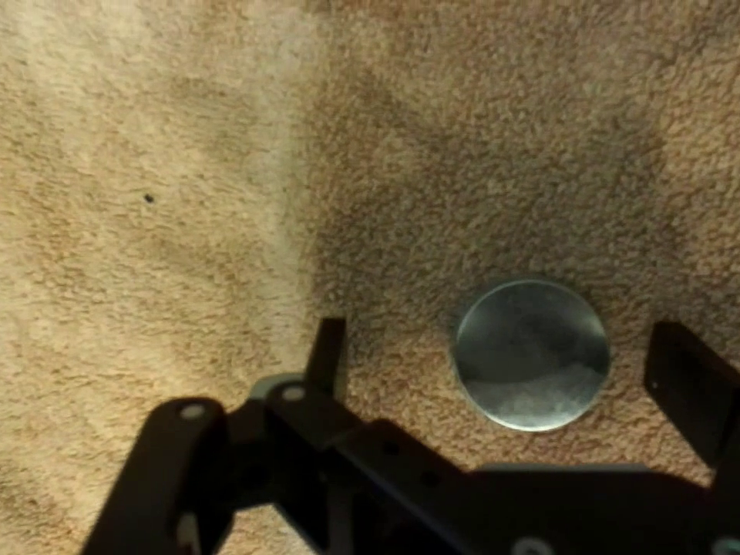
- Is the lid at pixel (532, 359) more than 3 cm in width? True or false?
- True.
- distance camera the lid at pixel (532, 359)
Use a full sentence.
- Relative to the camera, the lid at pixel (532, 359) sits at a depth of 15.5 cm.
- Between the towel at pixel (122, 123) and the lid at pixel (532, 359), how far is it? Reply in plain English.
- Straight-line distance, the lid at pixel (532, 359) to the towel at pixel (122, 123): 14.7 cm.
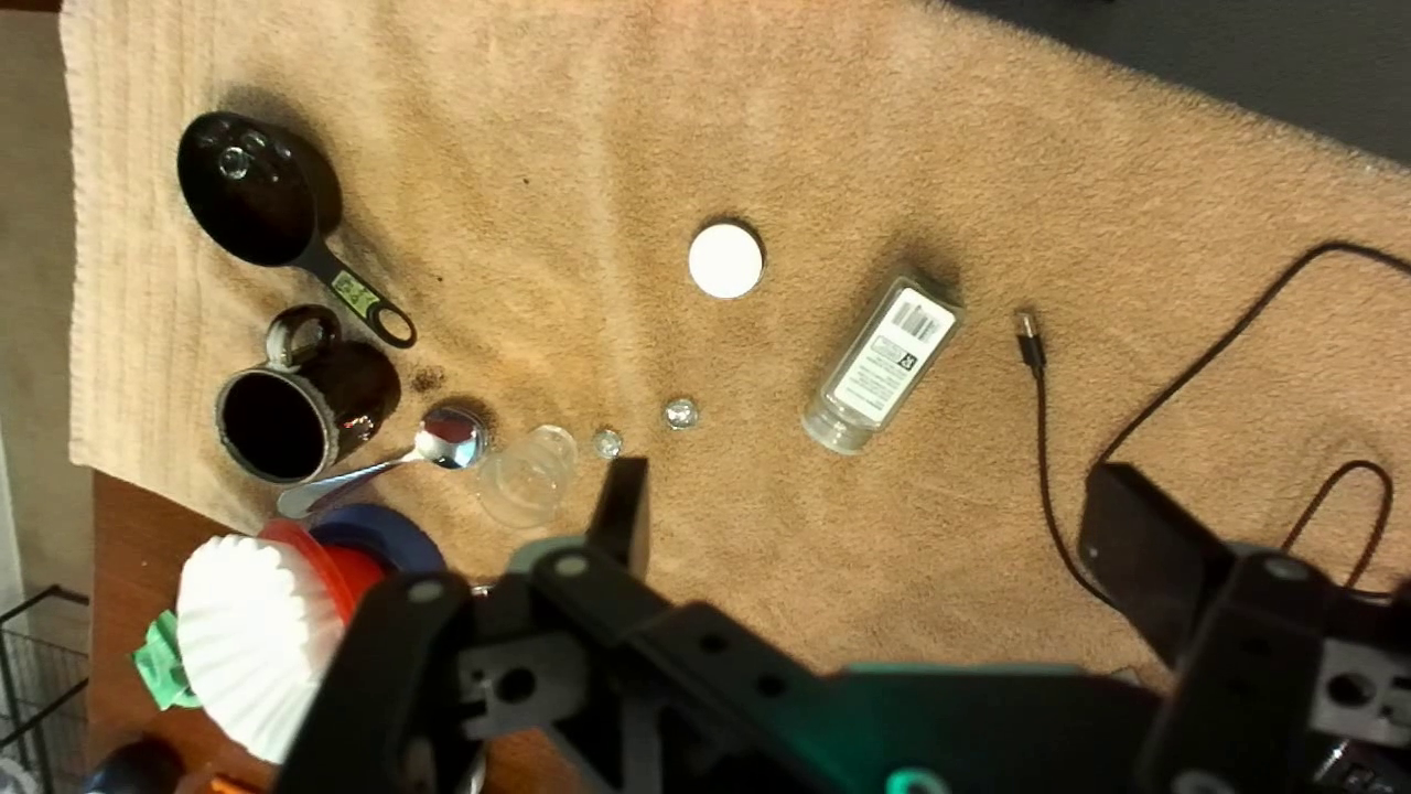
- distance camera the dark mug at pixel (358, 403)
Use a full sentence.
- Relative to the camera, the dark mug at pixel (358, 403) sits at a depth of 50.0 cm.
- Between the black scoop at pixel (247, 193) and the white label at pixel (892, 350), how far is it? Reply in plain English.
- Straight-line distance, the white label at pixel (892, 350) to the black scoop at pixel (247, 193): 40.9 cm.
